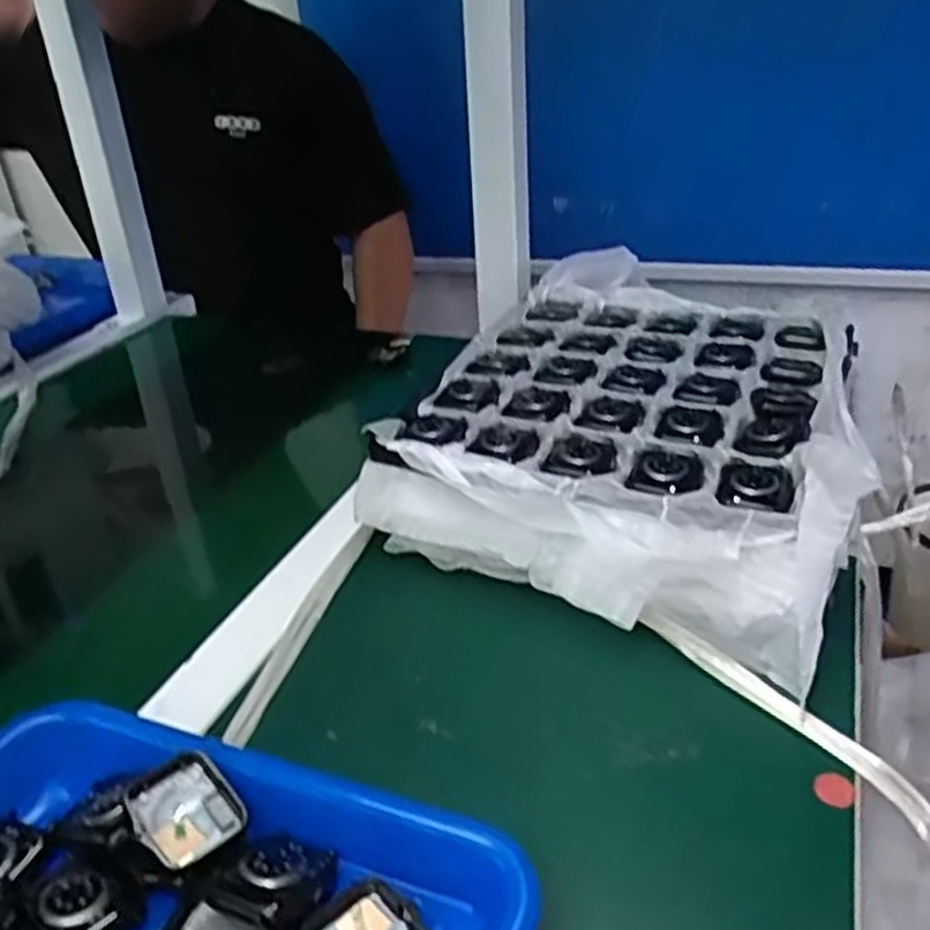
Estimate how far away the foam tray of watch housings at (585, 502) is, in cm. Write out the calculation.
Opposite edges: (367, 428), (829, 592)
Actual size ≈ 32.3 cm
Size in the image = √((829 - 367)² + (592 - 428)²) = 490 px
Focal length ≈ 870 px
Depth = focal length × actual size / size in the image = 870 × 32.3 / 490 = 57.3 cm
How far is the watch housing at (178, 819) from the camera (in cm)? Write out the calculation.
Opposite edges: (138, 841), (227, 781)
Actual size ≈ 4.2 cm
Size in the image = √((227 - 138)² + (841 - 781)²) = 107 px
Depth = focal length × actual size / size in the image = 870 × 4.2 / 107 = 34.1 cm
